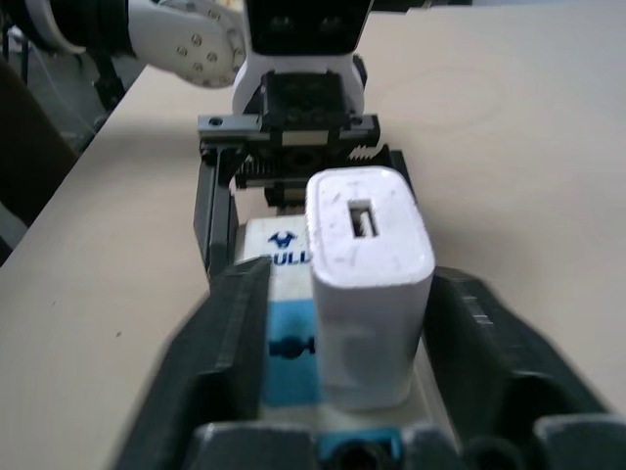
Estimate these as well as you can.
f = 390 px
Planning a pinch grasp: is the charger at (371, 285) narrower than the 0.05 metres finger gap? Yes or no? Yes
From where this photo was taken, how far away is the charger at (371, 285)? It's roughly 6.9 centimetres from the lens.
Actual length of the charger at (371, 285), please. Somewhere around 5.7 centimetres.
